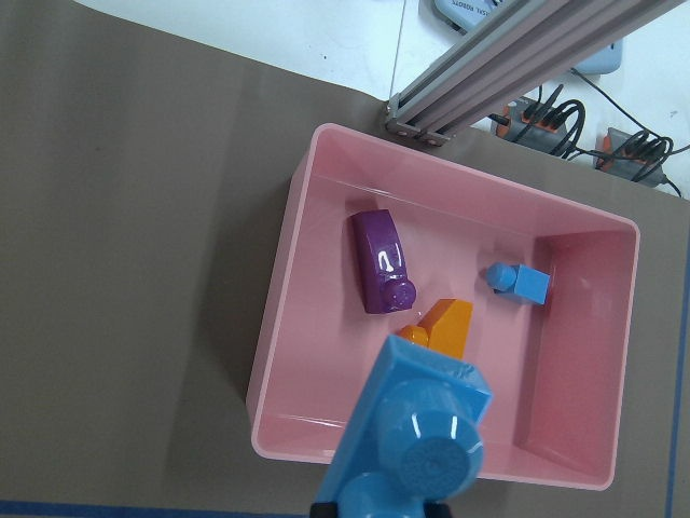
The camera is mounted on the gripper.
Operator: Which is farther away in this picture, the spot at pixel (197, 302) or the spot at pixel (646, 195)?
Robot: the spot at pixel (646, 195)
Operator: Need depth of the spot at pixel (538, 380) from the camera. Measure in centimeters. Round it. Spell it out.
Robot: fifty-four centimetres
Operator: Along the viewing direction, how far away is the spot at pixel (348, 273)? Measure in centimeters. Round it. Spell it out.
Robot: forty-eight centimetres
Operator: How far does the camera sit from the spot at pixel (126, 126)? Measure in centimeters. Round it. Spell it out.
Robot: forty-two centimetres
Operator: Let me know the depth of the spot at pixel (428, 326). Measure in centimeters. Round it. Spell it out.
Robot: forty-seven centimetres
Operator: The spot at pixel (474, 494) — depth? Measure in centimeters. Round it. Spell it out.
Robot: fifty-one centimetres
